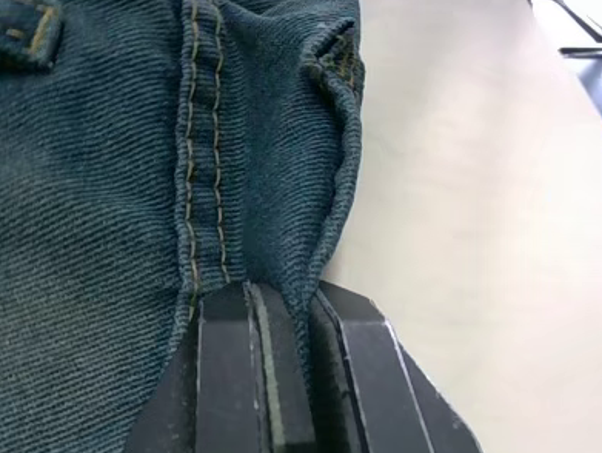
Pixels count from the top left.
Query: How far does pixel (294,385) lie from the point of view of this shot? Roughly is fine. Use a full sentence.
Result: The camera sees pixel (294,385) at a depth of 3 in.
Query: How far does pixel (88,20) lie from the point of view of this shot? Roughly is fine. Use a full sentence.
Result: The camera sees pixel (88,20) at a depth of 5 in.
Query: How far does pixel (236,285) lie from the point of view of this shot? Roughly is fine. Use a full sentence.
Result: The camera sees pixel (236,285) at a depth of 3 in.
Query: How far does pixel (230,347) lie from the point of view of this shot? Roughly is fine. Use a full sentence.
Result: The camera sees pixel (230,347) at a depth of 3 in.
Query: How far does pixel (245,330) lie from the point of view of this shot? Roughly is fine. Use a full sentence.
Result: The camera sees pixel (245,330) at a depth of 3 in.
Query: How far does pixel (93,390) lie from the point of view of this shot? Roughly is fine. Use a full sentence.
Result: The camera sees pixel (93,390) at a depth of 3 in.
